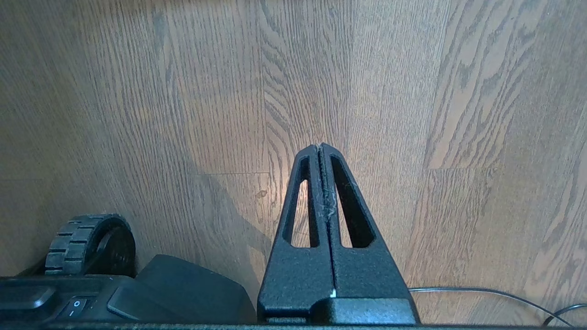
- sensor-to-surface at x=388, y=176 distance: 48.2 centimeters
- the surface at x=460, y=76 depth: 41.8 centimeters
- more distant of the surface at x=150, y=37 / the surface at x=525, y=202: the surface at x=525, y=202
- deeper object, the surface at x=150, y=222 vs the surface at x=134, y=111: the surface at x=150, y=222
